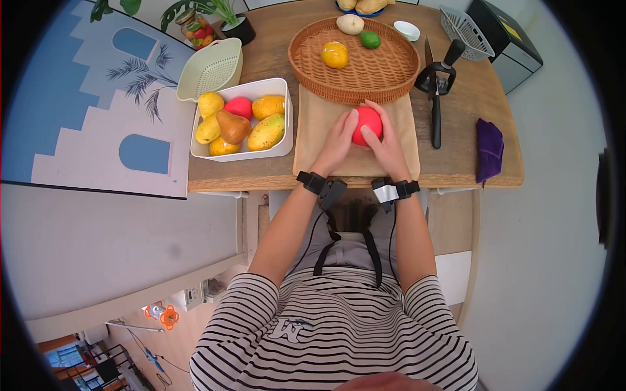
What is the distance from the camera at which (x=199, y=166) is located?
1.703 feet

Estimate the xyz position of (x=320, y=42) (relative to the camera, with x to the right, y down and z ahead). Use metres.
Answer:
(0.041, -0.466, 0.465)

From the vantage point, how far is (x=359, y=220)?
1.07m

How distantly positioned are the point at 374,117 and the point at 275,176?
267 millimetres

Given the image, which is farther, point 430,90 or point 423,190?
point 423,190

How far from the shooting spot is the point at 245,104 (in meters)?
0.43

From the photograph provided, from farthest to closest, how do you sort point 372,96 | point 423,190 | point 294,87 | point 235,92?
point 423,190
point 294,87
point 235,92
point 372,96

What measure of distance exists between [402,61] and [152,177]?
0.75 meters

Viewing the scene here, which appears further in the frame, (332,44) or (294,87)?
(294,87)

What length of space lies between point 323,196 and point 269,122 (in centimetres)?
19.7

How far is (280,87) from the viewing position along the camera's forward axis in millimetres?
442

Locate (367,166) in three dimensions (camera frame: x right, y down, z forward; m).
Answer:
(0.132, -0.070, 0.417)

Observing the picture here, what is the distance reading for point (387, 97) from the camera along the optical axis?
388 millimetres

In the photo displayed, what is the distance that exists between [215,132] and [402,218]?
44.9cm

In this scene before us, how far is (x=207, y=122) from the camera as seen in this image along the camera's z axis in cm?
40.6

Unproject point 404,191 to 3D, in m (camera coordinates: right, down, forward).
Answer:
(0.189, -0.014, 0.356)

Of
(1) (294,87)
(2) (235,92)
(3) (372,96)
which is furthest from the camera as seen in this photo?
(1) (294,87)

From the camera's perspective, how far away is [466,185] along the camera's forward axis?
1.323 ft

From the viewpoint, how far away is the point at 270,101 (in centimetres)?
42.7

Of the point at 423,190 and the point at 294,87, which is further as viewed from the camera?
the point at 423,190

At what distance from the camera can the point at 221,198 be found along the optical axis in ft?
3.44

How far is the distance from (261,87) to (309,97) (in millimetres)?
121

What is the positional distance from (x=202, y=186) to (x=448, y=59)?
0.73 metres
